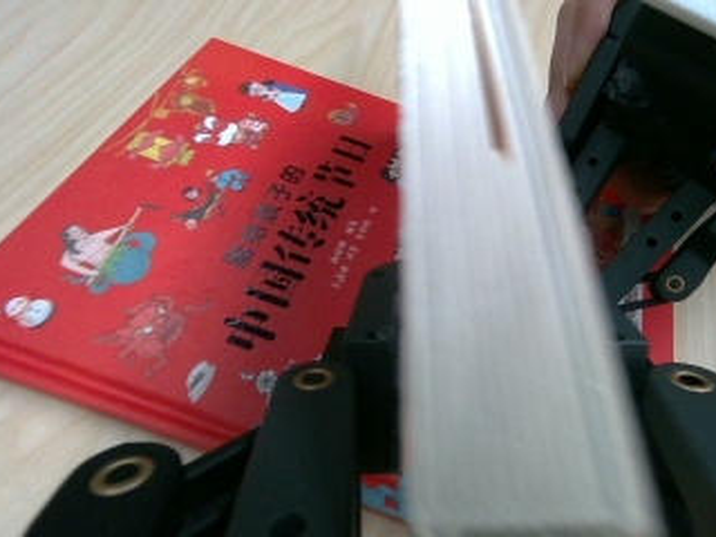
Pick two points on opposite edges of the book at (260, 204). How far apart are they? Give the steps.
Physical size: about 17.4 cm
Endpoints: (63, 397), (370, 97)
Size in pixels = sqrt((370 - 63)^2 + (397 - 97)^2) = 429 px
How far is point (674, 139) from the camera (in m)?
0.136
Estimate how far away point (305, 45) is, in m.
0.269
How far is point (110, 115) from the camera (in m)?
0.217
